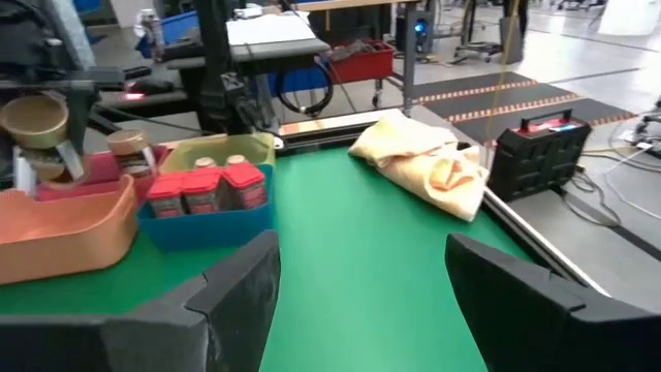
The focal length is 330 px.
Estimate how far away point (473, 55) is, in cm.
445.5
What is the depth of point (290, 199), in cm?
58.2
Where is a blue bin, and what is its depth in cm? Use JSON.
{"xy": [223, 228], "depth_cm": 46.9}
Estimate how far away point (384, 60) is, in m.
2.641
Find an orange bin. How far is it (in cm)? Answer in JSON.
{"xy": [67, 236], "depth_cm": 40.4}
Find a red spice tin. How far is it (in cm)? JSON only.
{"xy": [244, 176], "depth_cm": 49.4}
